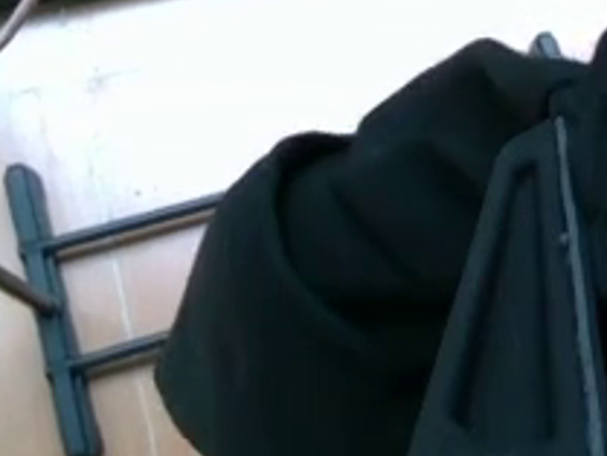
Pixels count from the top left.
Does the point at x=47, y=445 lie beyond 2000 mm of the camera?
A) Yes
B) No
B)
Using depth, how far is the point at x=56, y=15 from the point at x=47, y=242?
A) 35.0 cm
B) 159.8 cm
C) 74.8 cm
A)
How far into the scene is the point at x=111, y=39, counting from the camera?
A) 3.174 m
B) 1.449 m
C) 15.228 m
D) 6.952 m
B)
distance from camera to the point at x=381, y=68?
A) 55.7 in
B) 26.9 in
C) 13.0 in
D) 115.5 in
A)
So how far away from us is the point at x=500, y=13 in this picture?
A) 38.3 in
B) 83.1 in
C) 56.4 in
C)
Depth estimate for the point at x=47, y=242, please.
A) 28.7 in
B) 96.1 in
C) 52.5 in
C)
